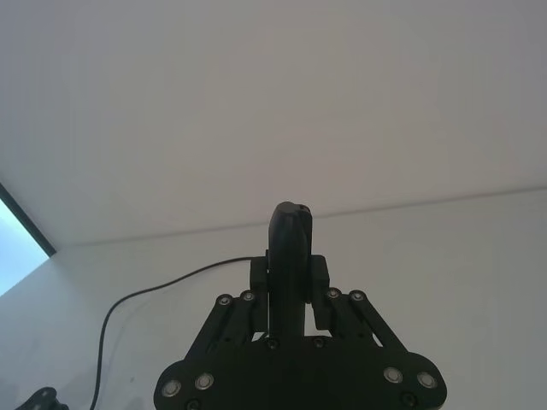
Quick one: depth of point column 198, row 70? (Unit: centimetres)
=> 52.5 cm.
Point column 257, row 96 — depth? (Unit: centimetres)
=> 52.4 cm.
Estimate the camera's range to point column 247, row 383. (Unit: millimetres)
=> 98 mm.
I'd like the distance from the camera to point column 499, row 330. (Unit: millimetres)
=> 318 mm.
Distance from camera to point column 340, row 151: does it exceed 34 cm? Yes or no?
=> Yes.
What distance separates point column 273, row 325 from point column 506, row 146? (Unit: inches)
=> 19.0 in.
